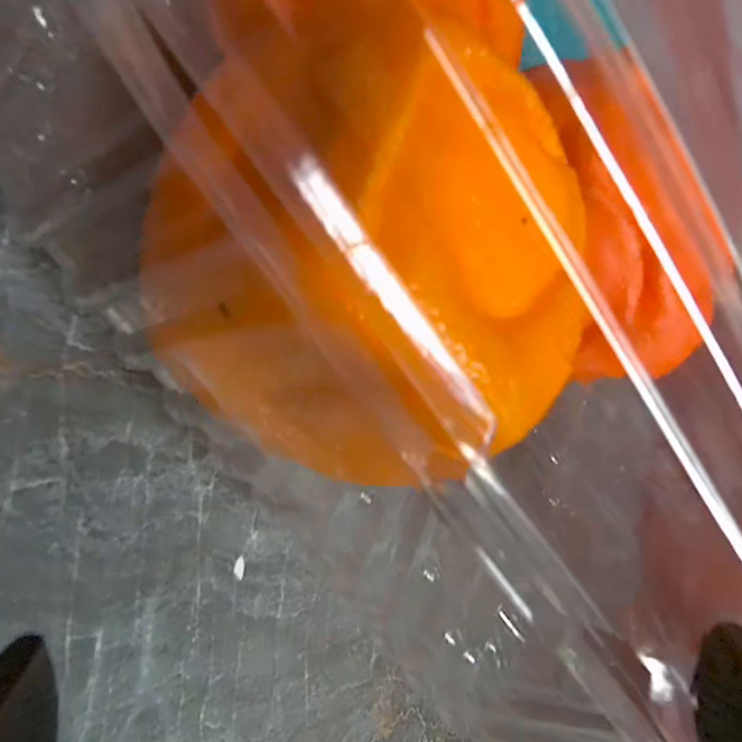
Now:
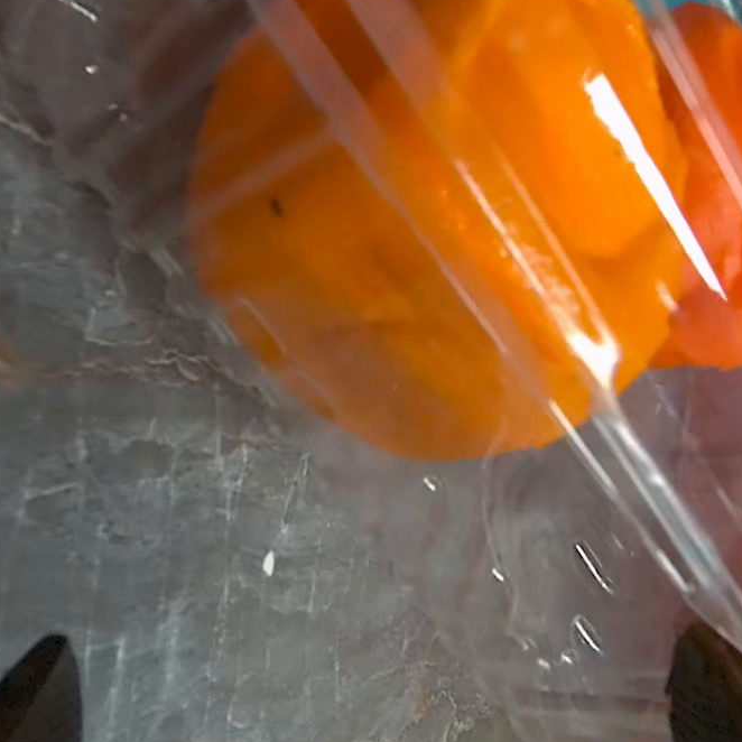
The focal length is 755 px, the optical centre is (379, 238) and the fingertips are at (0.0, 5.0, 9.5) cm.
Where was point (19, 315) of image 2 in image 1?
[8, 318]
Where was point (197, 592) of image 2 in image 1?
[171, 590]
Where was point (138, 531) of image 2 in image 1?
[115, 528]
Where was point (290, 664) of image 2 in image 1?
[261, 668]
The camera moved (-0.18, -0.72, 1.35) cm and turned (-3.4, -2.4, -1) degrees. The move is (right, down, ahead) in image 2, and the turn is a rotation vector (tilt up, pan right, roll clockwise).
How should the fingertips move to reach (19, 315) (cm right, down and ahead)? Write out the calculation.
In image 1: (8, 318)
Lens distortion: small
With the camera's turn undone = (8, 318) rotated by (3.4, 2.4, 1) degrees = (47, 266)
Disparity in y = 266 − 315 = -49 px
Pixels from centre = 266 − 238 = 28 px
Depth = (focal length × move down − pixels from centre × move ahead) ÷ disparity = (755 × (-0.72) − 28 × 1.35) ÷ (-49) = (-543.6 − 37.8) ÷ (-49) = -581.4 ÷ (-49) = 11.9 cm
Right of the camera = (x − centre x) × depth ÷ focal length = (19 − 379) × 11.9 ÷ 755 = -5.7 cm
Down from the camera = (y − centre y) × depth ÷ focal length = (315 − 238) × 11.9 ÷ 755 = 1.2 cm
From the fingertips = (right, down, depth) − fingertips = (-5.7, 1.2, 11.9) − (0.0, 5.0, 9.5) = (-5.7, -3.8, 2.4) cm
Between the fingers? no
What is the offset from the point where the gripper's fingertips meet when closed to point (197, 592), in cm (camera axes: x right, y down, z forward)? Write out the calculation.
In image 1: (171, 590)
Lens distortion: small
With the camera's turn undone = (171, 590) rotated by (3.4, 2.4, 1) degrees = (204, 530)
Disparity in y = 530 − 592 = -62 px
Pixels from centre = 530 − 238 = 292 px
Depth = (focal length × move down − pixels from centre × move ahead) ÷ disparity = (755 × (-0.72) − 292 × 1.35) ÷ (-62) = (-543.6 − 394.2) ÷ (-62) = -937.8 ÷ (-62) = 15.1 cm
Right of the camera ≈ -3.6 cm
Down from the camera ≈ 6.6 cm
From the fingertips = (right, down, depth) − fingertips = (-3.6, 6.6, 15.1) − (0.0, 5.0, 9.5) = (-3.6, 1.6, 5.6) cm
Between the fingers? no
